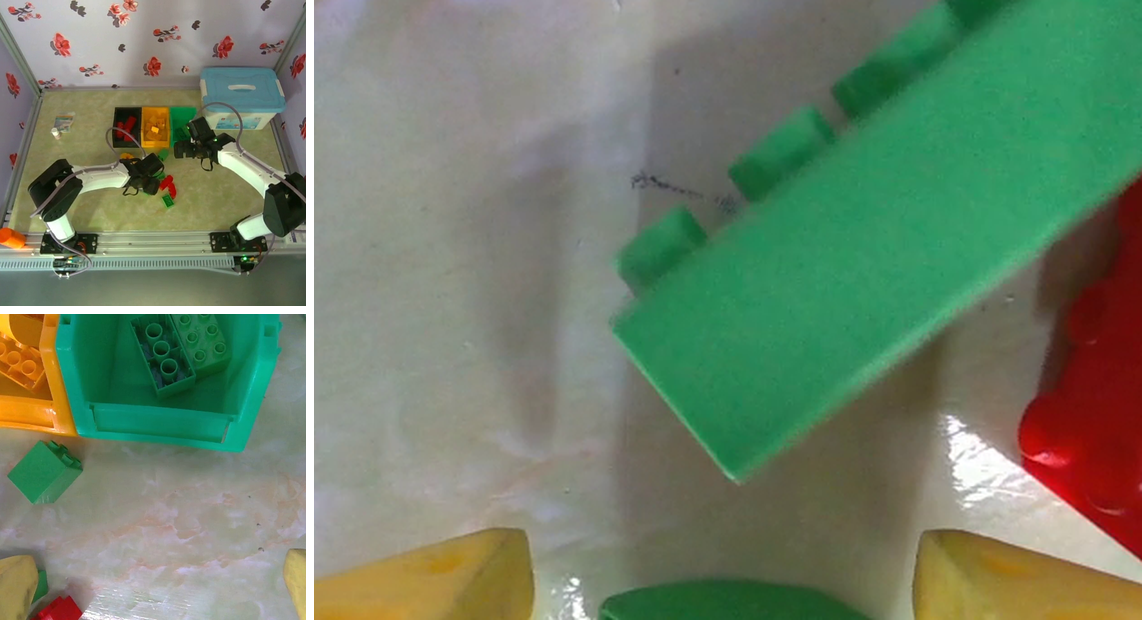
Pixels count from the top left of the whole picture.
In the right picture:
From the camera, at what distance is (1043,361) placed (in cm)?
10.1

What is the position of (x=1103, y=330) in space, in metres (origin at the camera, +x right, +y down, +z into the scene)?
(0.047, 0.002, 0.089)

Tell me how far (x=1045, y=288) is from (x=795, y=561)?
52 millimetres

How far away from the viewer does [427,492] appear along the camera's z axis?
96 millimetres

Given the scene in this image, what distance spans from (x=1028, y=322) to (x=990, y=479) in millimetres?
23

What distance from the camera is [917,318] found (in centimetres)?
6.6

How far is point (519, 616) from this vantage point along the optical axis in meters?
0.09

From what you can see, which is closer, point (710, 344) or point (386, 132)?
point (710, 344)

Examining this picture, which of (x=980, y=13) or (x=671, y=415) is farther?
(x=671, y=415)

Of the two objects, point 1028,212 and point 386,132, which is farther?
point 386,132

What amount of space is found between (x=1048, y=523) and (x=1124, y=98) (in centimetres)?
6.6

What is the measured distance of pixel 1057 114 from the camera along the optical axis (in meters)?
0.06

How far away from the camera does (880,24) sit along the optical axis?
0.09 meters

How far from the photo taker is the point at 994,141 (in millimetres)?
64

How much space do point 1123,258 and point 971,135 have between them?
0.04 metres

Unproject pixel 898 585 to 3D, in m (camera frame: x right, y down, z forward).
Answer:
(0.025, 0.040, 0.104)

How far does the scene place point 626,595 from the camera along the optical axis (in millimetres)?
99

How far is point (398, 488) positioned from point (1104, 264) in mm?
103

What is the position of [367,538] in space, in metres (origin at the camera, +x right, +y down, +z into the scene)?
(-0.050, 0.031, 0.097)

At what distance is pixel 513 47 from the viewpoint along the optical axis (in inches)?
3.49

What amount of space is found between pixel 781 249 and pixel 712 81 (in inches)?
1.45
